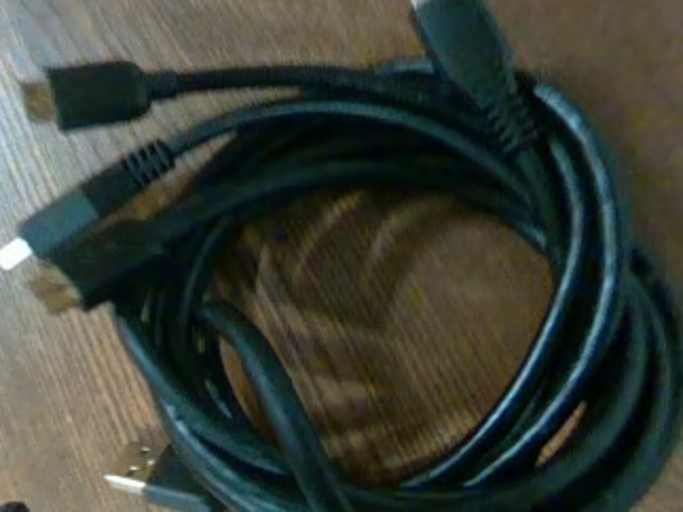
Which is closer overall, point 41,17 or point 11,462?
point 11,462

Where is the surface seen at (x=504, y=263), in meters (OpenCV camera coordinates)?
(0.039, 0.002, 0.177)

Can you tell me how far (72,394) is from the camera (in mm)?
176

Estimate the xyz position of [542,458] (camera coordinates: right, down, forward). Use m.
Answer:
(0.042, 0.042, 0.148)

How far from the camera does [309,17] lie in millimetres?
193

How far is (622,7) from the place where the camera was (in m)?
0.19

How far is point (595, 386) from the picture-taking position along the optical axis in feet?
0.46

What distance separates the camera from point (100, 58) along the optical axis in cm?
19.5

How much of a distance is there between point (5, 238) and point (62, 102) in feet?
0.20

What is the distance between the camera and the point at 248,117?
6.51 inches

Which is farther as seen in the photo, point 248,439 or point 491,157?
point 491,157

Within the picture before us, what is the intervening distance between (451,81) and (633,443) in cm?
8.2

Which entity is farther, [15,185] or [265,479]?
[15,185]

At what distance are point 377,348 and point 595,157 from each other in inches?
2.60

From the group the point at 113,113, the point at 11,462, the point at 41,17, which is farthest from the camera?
the point at 41,17

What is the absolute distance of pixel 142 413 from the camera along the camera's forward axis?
0.17 m

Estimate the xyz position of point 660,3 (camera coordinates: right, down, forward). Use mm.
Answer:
(79, -63, 187)

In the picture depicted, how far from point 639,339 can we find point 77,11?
17.2cm

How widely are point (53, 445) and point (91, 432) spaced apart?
11 millimetres

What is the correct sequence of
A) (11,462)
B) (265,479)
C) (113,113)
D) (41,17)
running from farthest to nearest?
(41,17) > (11,462) > (113,113) > (265,479)

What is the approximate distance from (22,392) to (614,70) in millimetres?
176

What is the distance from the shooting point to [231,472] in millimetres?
126

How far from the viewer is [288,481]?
0.12 metres
